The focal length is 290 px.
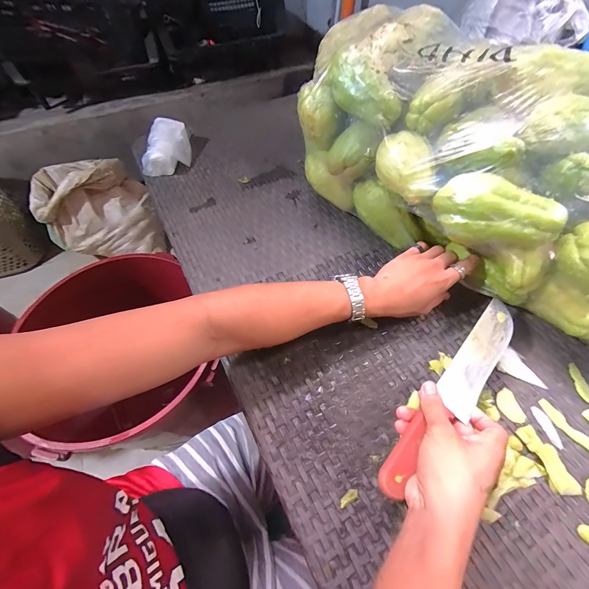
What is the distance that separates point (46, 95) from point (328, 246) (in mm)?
1529

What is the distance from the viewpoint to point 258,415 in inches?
14.80

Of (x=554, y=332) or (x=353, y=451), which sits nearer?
(x=353, y=451)

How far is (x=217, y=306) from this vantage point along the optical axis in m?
0.31

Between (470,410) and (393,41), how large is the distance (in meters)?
0.48

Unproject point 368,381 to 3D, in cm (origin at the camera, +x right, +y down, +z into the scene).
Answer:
(10.2, 12.1, 40.0)

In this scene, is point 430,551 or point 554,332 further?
point 554,332

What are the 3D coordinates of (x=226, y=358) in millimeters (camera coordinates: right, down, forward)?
(-95, 89, 402)

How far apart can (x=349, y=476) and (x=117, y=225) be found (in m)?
1.26

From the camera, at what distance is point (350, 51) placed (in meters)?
0.38

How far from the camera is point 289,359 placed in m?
0.41

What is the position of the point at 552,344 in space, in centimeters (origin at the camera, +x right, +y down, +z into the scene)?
(37.8, 7.4, 42.5)

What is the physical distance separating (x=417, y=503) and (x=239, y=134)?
2.510ft

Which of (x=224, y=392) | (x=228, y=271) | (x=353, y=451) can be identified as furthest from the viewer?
(x=224, y=392)

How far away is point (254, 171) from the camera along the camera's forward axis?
0.64m

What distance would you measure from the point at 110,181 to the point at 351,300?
1230 millimetres

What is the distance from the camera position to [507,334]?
14.88 inches

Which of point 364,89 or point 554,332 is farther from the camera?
point 554,332

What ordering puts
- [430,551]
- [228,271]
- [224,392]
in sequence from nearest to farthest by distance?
[430,551] → [228,271] → [224,392]

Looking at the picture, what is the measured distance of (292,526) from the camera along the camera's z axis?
1.037 feet

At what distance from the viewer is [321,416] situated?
37.4cm

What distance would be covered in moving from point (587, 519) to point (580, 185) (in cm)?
36.3

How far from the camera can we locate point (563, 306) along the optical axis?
1.197 feet
